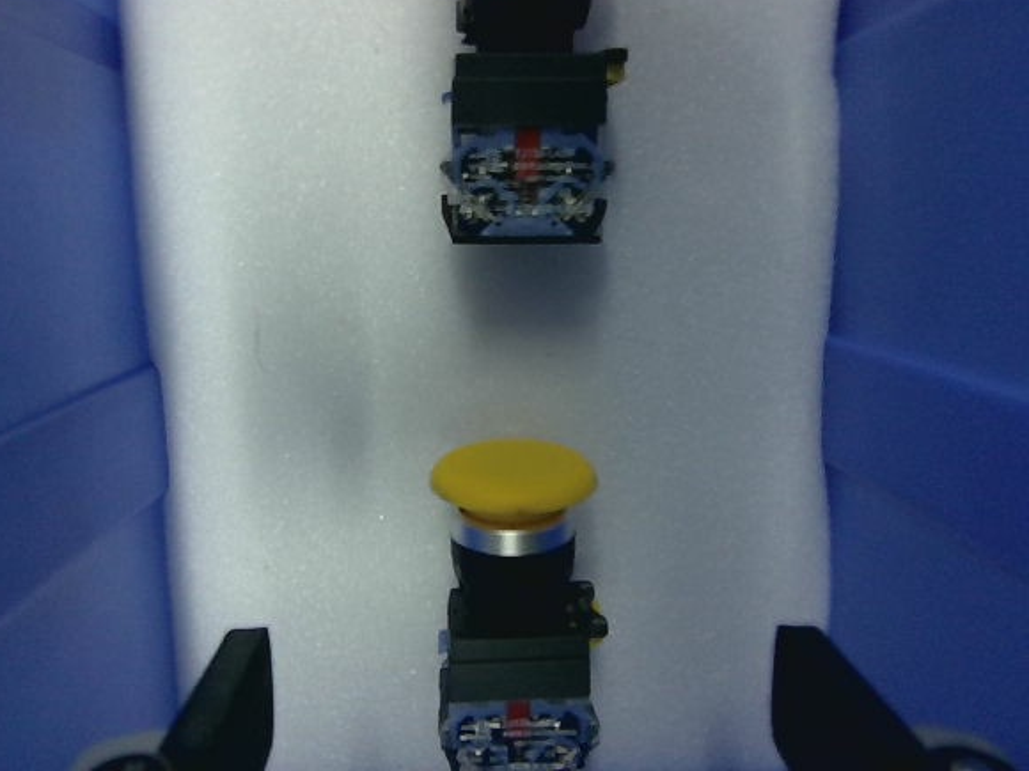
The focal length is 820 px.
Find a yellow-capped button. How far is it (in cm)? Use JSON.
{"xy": [515, 482], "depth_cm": 19.0}
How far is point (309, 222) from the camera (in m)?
0.204
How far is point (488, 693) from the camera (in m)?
0.188
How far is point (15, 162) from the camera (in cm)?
15.4
